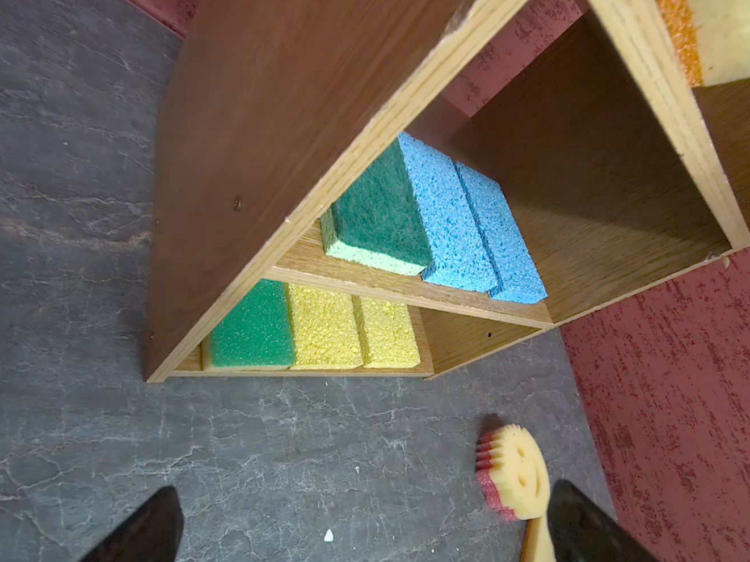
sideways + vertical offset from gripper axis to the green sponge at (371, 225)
0.6 centimetres to the right, 2.1 centimetres up
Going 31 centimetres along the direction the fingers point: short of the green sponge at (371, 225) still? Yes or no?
no
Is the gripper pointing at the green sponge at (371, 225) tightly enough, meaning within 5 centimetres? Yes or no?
yes
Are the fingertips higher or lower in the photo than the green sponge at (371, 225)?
lower
